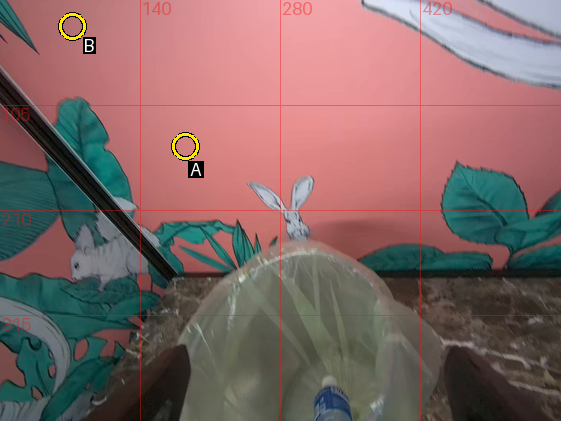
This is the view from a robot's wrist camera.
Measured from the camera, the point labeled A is 65.6 centimetres away.
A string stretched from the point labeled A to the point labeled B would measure 27.0 centimetres.
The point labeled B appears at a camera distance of 55.9 centimetres.
